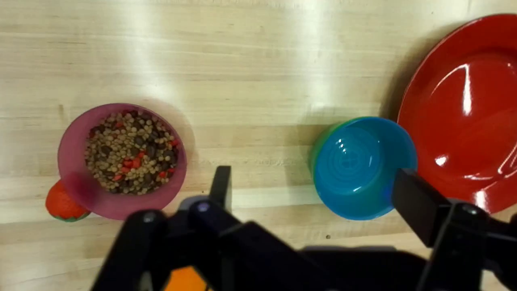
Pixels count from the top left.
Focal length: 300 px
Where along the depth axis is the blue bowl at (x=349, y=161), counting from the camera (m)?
0.364 m
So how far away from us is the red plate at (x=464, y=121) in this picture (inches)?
15.1 in
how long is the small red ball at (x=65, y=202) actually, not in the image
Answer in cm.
4.1 cm
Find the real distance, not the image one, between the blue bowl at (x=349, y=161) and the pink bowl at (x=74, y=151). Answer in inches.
11.9 in
